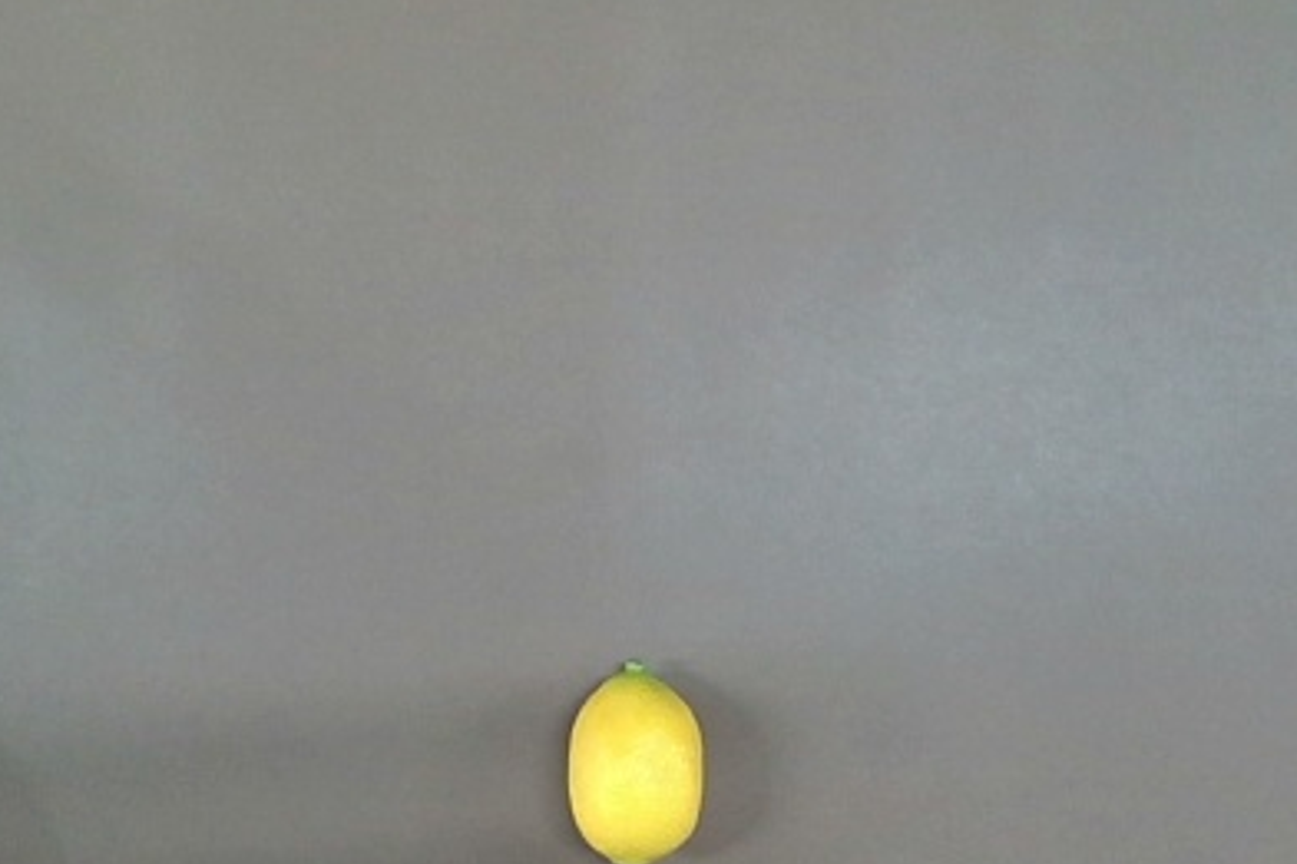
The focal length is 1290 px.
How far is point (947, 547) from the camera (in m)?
0.60
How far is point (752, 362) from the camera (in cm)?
60.4
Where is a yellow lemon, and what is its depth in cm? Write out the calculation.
Location: (636, 769)
Edge pixels: (567, 766), (706, 766)
Size in pixels = 706 − 567 = 139 px
True size ≈ 6.2 cm
Distance = focal length × true size ÷ size in pixels = 1290 × 6.2 ÷ 139 = 57.5 cm
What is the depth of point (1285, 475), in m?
0.59
